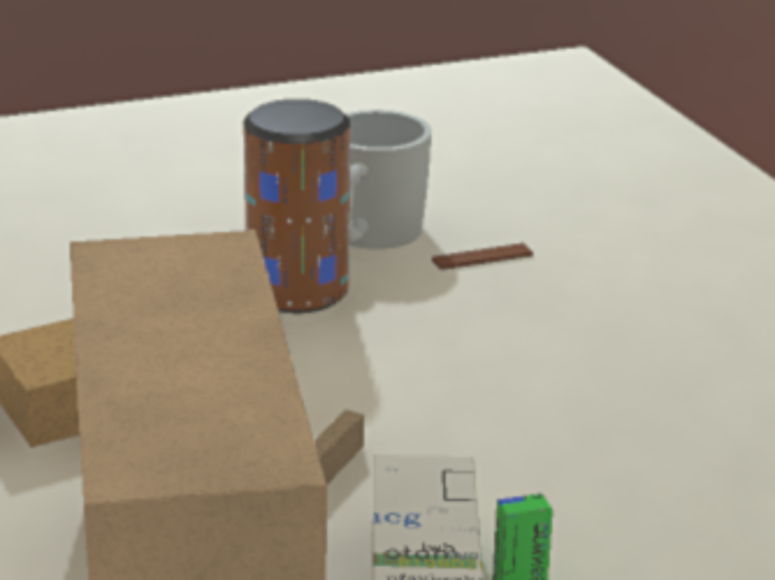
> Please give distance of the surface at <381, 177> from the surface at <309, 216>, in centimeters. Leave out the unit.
10.3
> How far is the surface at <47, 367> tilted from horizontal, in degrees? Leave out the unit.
0
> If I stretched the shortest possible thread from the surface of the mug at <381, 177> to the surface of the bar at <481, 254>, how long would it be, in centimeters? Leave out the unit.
2.8
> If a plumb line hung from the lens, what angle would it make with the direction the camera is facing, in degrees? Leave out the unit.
62
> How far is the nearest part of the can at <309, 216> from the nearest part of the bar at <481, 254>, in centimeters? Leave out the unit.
6.5
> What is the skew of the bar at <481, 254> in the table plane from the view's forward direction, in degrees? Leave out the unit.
69
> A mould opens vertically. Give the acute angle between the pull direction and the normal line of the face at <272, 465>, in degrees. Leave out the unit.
0
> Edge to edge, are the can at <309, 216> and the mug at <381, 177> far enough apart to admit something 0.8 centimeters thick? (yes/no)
No.
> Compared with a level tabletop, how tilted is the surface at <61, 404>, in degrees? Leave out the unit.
90
